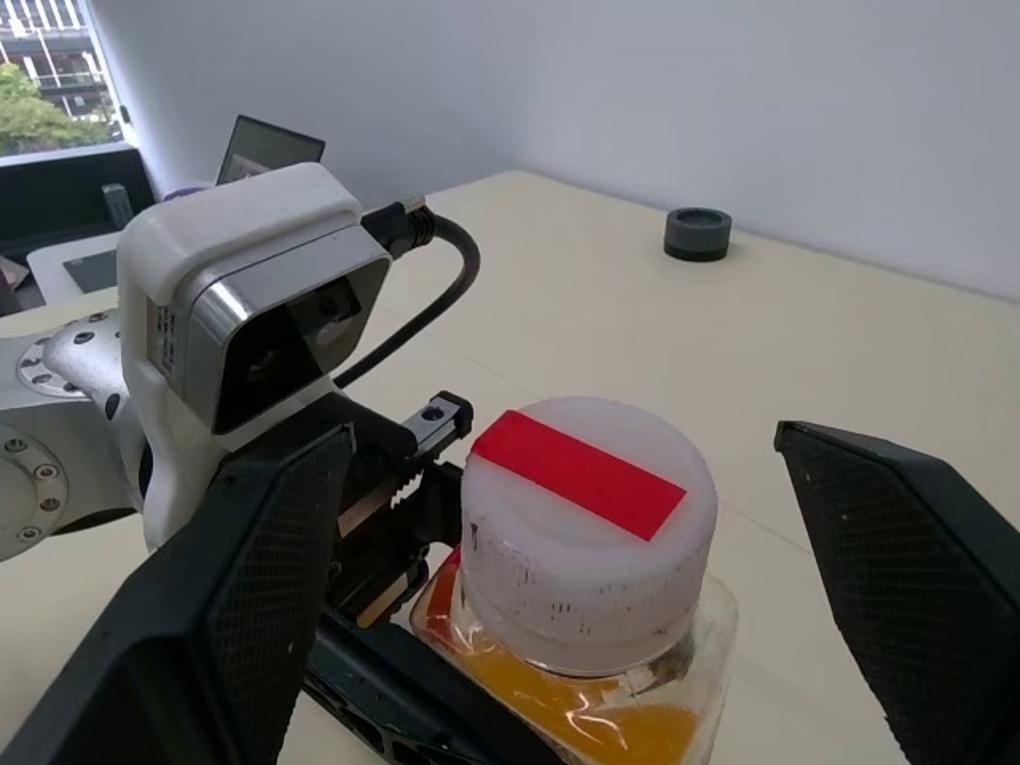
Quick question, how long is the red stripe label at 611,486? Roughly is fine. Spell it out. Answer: thirty-three millimetres
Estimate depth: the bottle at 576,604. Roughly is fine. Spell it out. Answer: eighty-five millimetres
